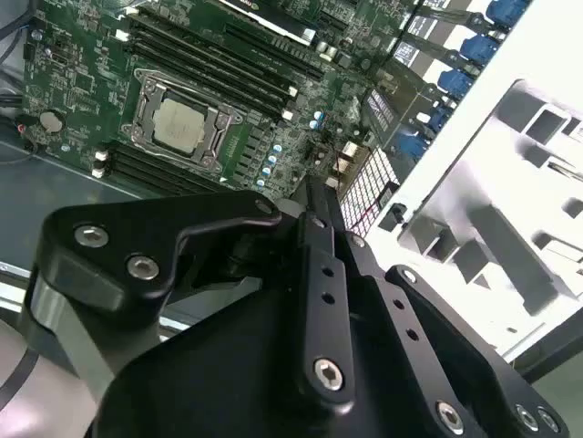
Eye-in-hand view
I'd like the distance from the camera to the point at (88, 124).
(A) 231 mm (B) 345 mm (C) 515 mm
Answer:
B
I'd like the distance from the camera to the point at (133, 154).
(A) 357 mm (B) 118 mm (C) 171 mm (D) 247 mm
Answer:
A
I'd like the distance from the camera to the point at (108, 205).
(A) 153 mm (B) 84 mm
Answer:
B
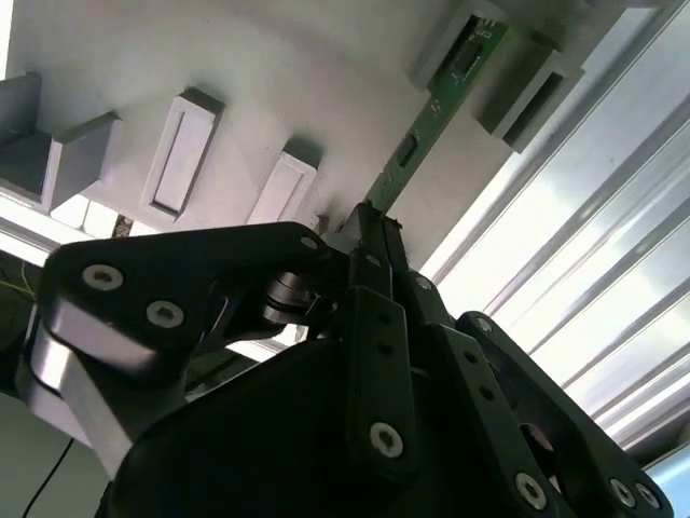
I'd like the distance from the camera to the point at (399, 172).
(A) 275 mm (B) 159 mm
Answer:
B
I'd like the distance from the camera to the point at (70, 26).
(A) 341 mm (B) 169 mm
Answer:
B
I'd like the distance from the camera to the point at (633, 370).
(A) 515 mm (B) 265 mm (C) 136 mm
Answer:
B
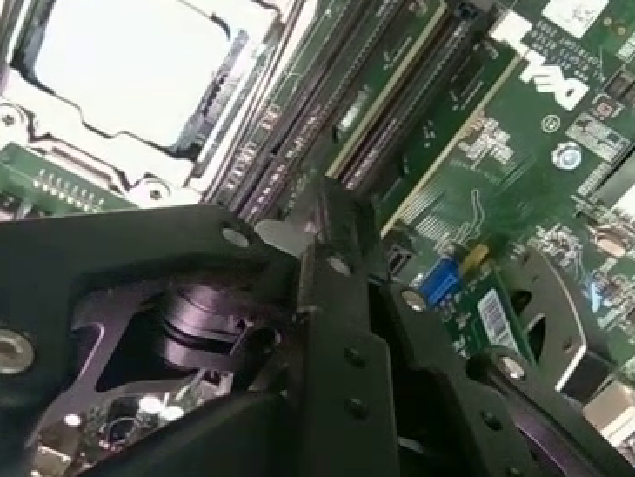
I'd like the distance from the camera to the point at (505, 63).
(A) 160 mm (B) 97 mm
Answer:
A
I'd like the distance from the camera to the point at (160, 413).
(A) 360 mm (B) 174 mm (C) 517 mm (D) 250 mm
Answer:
D
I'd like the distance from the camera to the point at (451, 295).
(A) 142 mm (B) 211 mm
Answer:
B
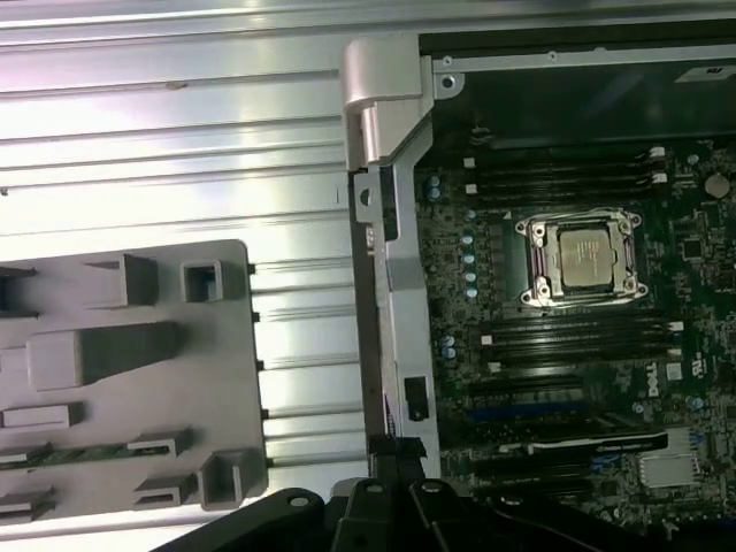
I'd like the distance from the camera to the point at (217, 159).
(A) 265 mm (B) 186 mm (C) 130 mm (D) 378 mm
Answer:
D
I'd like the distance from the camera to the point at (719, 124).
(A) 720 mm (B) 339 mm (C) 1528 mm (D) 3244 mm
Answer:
B
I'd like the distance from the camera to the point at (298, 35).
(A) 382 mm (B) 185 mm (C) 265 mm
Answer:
A
